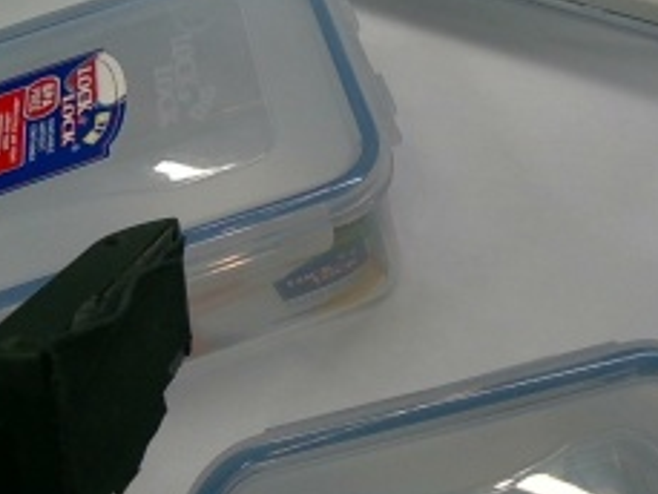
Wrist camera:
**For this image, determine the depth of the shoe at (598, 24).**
not in view

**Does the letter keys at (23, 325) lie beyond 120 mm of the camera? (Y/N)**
letter keys not visible

